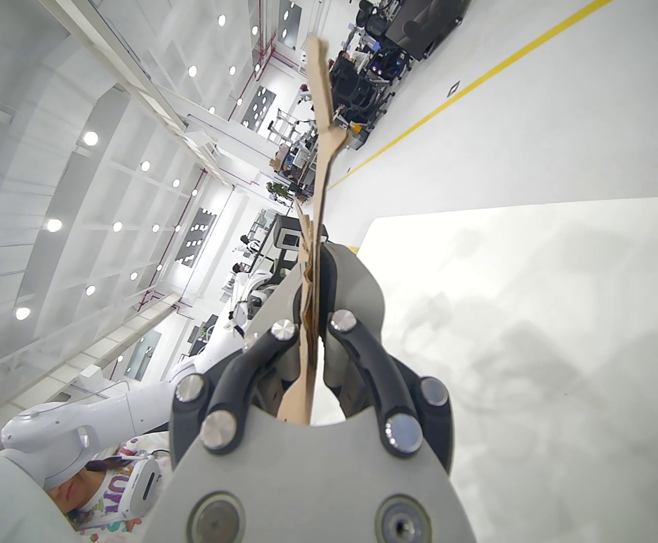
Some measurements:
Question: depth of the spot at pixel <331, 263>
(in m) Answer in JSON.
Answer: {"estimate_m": 0.104}

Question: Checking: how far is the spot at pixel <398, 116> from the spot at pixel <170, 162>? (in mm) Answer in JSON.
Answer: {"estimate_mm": 5116}

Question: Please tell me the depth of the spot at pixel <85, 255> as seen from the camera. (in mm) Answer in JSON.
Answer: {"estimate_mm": 4236}

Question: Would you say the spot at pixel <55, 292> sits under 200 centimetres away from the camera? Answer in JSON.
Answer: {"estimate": false}

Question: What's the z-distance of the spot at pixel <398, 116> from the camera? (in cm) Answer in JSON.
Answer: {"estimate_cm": 272.8}

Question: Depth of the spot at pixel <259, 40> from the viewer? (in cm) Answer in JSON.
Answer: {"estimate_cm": 609.0}

